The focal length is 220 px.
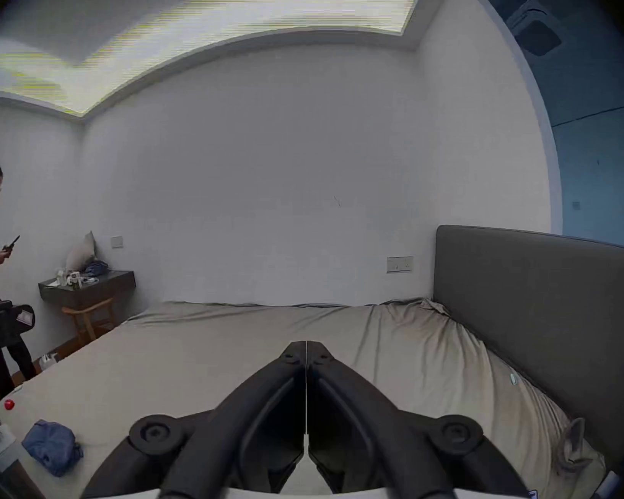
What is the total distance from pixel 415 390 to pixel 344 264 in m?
0.863

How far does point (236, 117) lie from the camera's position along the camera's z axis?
1221 mm

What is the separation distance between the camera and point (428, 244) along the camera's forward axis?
128.8cm

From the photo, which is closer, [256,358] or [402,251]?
[256,358]

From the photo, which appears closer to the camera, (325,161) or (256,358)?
(256,358)

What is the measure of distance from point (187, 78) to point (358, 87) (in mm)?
1308

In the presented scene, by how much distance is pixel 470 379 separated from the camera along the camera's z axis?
535 mm

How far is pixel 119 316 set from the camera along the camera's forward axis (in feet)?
4.770

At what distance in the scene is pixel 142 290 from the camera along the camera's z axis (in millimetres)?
1404

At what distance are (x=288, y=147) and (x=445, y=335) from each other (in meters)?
1.350

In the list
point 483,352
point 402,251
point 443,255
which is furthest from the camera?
point 402,251

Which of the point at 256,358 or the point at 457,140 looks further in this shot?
the point at 457,140

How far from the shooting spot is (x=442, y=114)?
1158 millimetres

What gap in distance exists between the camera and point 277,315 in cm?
122.7

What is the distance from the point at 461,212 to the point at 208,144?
177.0 centimetres

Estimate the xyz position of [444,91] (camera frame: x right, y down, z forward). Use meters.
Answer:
(0.977, -1.155, 1.122)

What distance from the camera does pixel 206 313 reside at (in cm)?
122.1

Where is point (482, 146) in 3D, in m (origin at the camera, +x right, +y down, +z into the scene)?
(1.004, -0.611, 0.930)

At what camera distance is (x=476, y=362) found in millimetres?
613

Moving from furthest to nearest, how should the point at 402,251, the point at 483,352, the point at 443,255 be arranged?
the point at 402,251
the point at 443,255
the point at 483,352

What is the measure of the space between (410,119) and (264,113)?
962mm

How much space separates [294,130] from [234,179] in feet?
1.588

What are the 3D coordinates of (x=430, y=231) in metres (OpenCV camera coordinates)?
(0.767, -0.117, 1.278)
